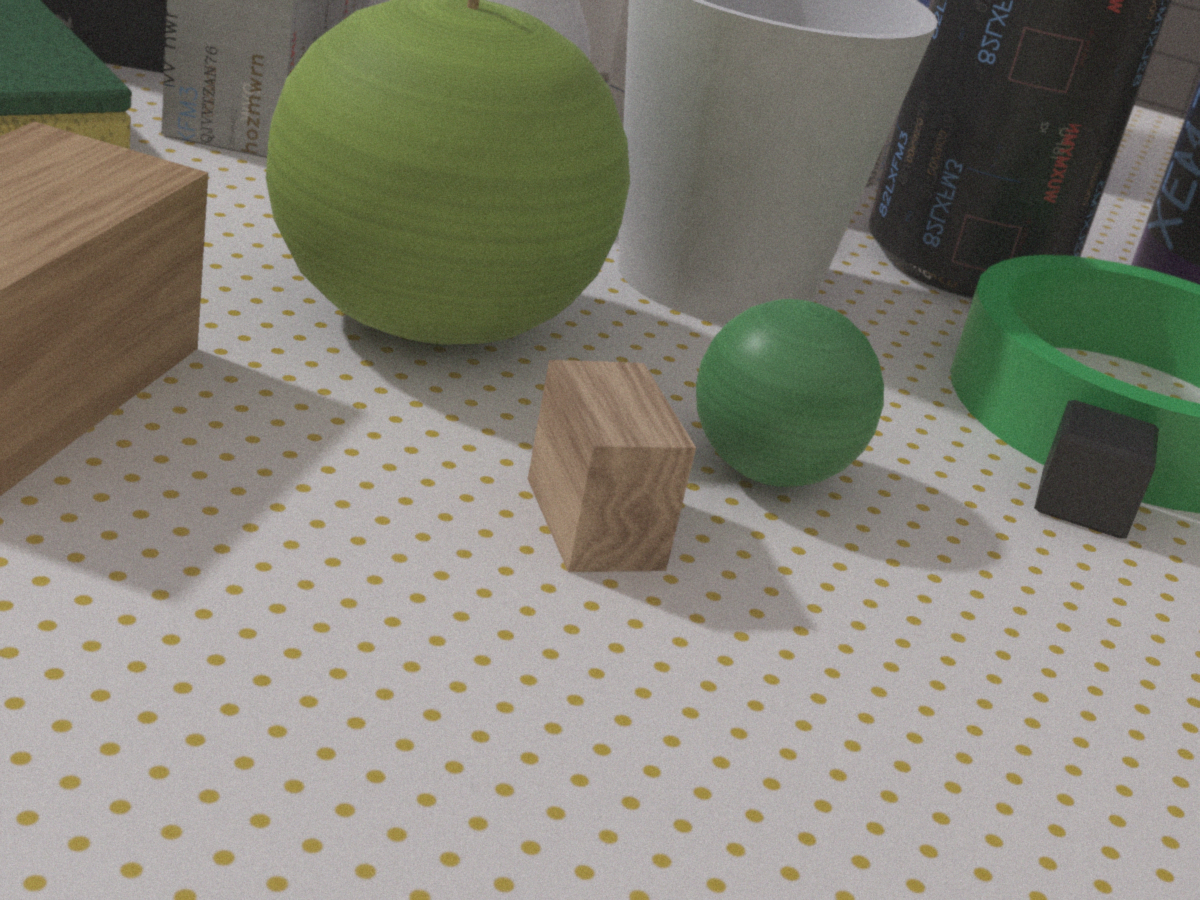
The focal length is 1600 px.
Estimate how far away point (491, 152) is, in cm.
32.9
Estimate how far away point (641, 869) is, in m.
0.239
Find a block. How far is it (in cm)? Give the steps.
Position in the image: (1098, 469)
Opposite edges: (1079, 525), (1117, 413)
Apparent size = sqrt((1117 - 1079)^2 + (525 - 413)^2) = 118 px
Actual size ≈ 2.7 cm
Depth = focal length * actual size / apparent size = 1600 * 2.7 / 118 = 36.6 cm
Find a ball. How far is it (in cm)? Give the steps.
Position in the image: (789, 392)
Opposite edges: (696, 393), (883, 393)
Apparent size = 883 - 696 = 187 px
Actual size ≈ 3.9 cm
Depth = focal length * actual size / apparent size = 1600 * 3.9 / 187 = 33.4 cm
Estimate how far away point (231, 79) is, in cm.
44.7
